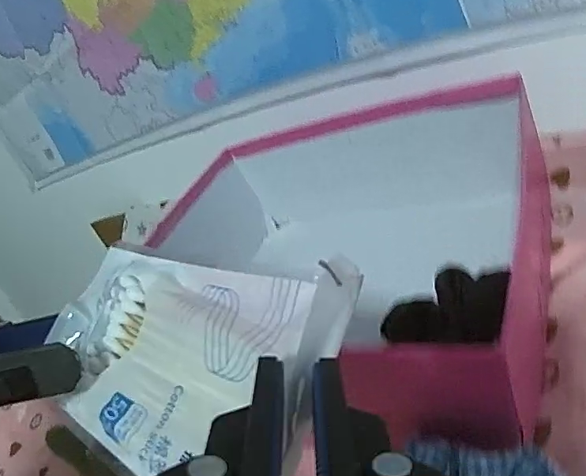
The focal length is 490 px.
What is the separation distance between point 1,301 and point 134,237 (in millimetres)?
1071

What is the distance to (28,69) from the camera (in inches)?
24.12

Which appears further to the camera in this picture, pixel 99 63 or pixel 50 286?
pixel 50 286

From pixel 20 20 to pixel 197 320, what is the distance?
626 mm

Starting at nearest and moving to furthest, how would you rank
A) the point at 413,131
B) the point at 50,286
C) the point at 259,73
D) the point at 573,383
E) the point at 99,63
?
the point at 573,383
the point at 413,131
the point at 259,73
the point at 99,63
the point at 50,286

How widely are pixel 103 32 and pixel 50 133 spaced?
255 mm

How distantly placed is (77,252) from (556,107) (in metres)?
0.854

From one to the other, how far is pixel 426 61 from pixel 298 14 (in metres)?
0.116

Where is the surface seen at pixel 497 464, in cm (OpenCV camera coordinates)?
(8.3, 9.1, 16.9)

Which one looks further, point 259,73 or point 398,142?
point 259,73

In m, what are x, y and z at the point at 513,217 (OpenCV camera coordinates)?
(0.175, -0.017, 0.357)

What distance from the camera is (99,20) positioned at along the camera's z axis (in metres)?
0.494

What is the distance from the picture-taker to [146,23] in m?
0.469

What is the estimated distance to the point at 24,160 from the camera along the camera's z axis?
2.558ft

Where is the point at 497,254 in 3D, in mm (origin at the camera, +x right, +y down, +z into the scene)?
(151, 12, 338)

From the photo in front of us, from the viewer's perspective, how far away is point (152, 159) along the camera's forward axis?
0.606 metres

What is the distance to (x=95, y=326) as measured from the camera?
0.180 meters

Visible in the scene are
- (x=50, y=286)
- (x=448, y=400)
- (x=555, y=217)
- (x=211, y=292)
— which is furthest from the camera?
(x=50, y=286)

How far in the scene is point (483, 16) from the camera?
1.059ft

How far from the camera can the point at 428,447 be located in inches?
7.65

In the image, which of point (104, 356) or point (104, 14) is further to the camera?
point (104, 14)

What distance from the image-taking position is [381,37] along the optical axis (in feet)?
1.223

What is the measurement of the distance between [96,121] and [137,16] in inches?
7.59
